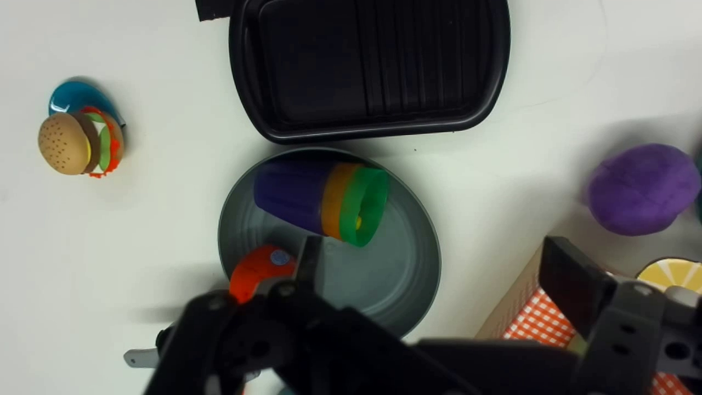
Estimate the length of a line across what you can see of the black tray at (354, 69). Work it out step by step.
Actual size ≈ 25.4 cm
Edge pixels: (232, 71), (505, 71)
Size in pixels = 505 - 232 = 273 px
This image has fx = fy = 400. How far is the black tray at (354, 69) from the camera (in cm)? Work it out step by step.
Depth = focal length * actual size / size in pixels = 400 * 25.4 / 273 = 37.2 cm
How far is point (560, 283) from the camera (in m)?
0.143
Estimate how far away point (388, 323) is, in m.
0.460
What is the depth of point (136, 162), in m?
0.495
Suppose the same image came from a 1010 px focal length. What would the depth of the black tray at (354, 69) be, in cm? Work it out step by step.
Depth = focal length * actual size / size in pixels = 1010 * 25.4 / 273 = 94.0 cm
